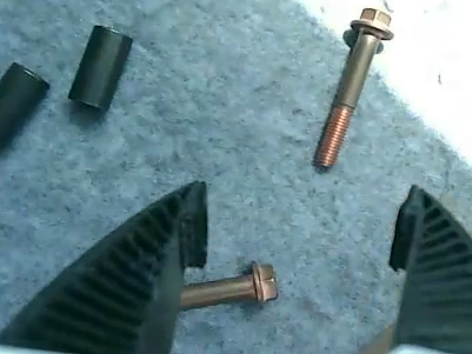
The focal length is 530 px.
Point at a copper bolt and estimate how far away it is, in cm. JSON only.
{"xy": [370, 28], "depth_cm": 23.9}
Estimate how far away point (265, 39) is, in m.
0.25
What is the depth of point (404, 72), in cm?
25.4
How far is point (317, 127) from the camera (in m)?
0.25
